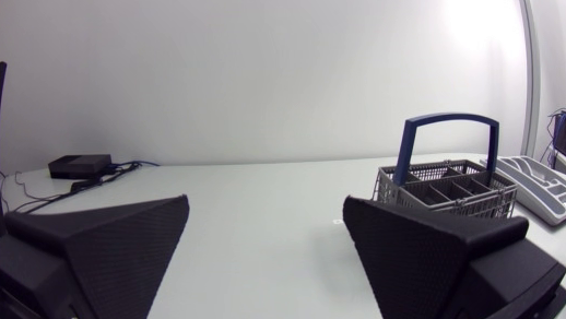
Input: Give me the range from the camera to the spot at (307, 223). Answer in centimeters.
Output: 45.3
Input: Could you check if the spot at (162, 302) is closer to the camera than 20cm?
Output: No.
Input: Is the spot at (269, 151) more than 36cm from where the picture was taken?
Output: Yes.
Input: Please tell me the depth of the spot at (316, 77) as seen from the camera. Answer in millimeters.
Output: 751
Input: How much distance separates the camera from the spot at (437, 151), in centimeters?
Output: 87.4
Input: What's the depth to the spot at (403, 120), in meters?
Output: 0.822
